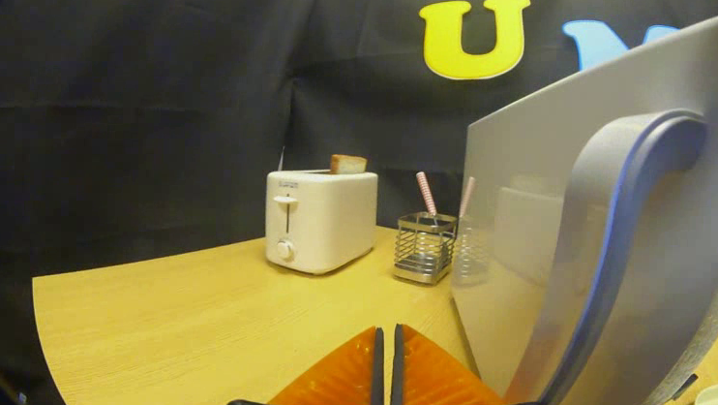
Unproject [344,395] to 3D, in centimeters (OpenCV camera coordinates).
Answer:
(-0.7, 7.3, 8.7)

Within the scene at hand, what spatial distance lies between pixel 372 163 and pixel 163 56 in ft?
2.192

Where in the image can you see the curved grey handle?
[618,232]

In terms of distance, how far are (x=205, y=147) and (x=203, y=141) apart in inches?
0.74

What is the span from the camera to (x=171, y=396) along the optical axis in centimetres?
18.1

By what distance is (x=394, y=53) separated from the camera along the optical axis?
782 mm

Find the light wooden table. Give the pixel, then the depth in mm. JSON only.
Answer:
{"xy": [174, 327], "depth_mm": 292}

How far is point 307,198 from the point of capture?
1.482ft

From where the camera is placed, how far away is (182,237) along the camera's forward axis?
2.472 feet

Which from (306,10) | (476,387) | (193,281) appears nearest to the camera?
(476,387)

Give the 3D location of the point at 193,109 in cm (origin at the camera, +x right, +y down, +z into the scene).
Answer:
(-44.3, -27.8, 72.1)

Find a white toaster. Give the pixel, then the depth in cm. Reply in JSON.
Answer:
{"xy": [319, 219], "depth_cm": 45.9}

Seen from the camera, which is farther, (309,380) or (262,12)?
(262,12)

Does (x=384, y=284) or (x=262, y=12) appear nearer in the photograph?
(x=384, y=284)

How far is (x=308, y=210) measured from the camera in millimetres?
455

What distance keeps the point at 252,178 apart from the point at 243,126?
17.5 centimetres

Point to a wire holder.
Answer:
(426, 245)

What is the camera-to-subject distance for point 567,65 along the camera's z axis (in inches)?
20.87

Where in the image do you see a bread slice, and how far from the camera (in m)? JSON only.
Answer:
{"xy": [348, 163], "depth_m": 0.534}

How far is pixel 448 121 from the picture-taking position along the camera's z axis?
717 millimetres

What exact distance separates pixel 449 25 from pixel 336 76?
0.369 m

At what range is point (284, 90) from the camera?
917 millimetres
